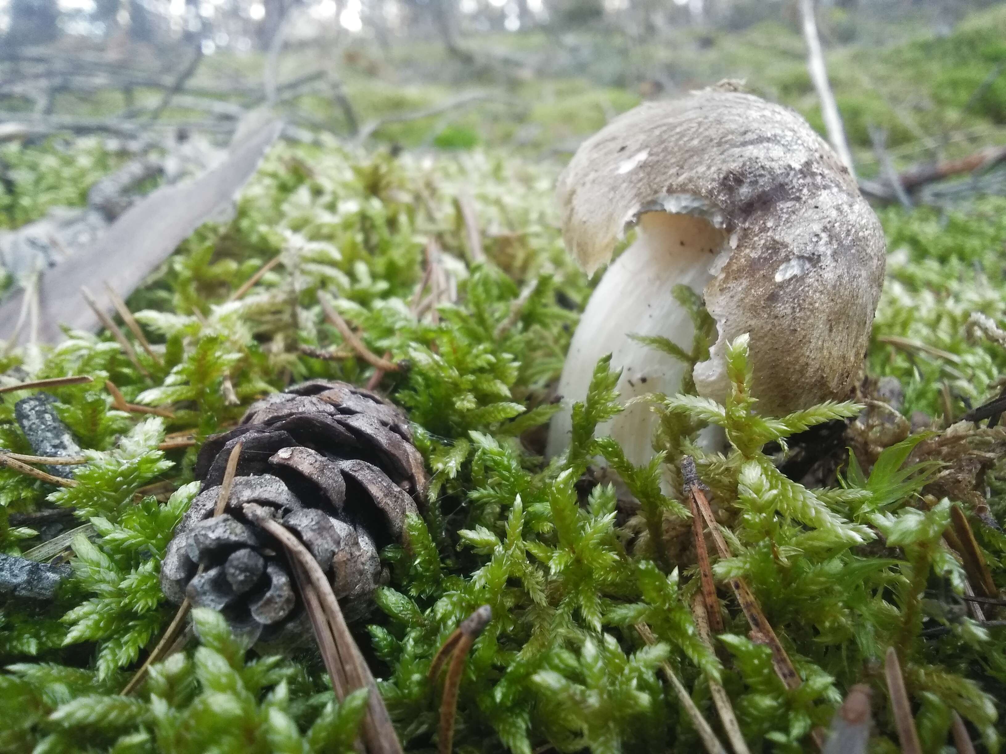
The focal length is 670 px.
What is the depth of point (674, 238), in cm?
12.4
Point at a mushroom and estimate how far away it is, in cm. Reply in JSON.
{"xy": [723, 247], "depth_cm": 11.0}
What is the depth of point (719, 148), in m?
0.110
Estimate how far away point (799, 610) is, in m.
0.095
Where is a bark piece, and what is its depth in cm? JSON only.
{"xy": [45, 430], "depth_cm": 11.7}
